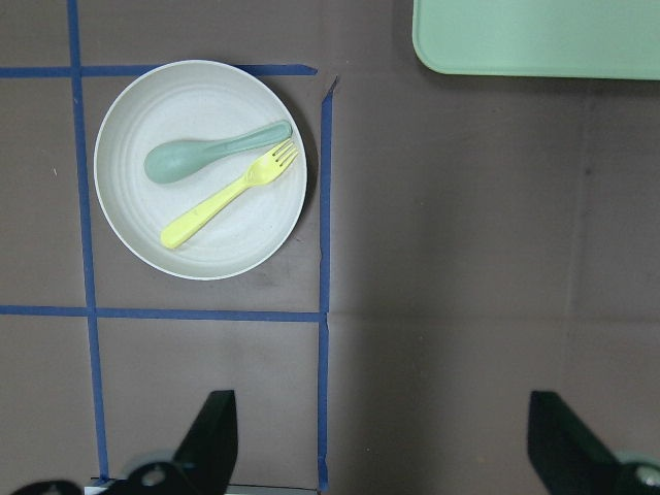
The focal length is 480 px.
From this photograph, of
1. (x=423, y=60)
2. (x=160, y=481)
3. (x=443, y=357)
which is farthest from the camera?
(x=443, y=357)

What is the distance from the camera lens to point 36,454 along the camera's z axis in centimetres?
51.6

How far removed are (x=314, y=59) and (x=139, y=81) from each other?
6.37 inches

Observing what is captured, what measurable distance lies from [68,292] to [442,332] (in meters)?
0.38

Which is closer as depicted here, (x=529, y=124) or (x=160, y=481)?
(x=160, y=481)

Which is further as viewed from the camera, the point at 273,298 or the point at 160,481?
the point at 273,298

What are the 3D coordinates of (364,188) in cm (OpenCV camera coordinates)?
(2.9, -5.6, 46.0)

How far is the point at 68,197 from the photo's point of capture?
18.74 inches

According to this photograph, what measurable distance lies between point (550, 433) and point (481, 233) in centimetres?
34.4

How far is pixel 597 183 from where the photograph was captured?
448 millimetres

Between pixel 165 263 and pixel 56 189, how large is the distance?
0.435ft

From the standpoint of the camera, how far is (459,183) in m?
0.45

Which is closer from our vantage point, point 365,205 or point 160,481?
point 160,481

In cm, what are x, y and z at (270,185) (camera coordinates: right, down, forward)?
(-6.2, -6.0, 46.3)

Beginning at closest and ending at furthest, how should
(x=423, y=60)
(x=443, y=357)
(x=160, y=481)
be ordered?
(x=160, y=481)
(x=423, y=60)
(x=443, y=357)

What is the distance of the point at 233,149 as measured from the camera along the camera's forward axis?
0.45 metres

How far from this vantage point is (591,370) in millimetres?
473

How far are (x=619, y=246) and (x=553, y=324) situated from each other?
0.315ft

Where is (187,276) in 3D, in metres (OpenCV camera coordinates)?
(-0.142, 0.029, 0.460)

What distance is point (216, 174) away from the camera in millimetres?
465

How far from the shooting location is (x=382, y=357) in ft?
1.58

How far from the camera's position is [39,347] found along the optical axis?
0.50 metres
